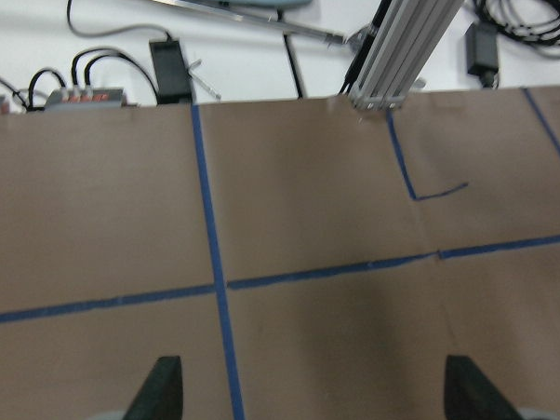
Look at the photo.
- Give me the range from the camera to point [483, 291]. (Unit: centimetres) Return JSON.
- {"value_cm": 48.6}
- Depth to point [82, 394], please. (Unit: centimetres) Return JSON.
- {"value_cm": 38.7}
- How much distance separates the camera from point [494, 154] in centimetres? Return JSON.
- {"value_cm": 57.2}
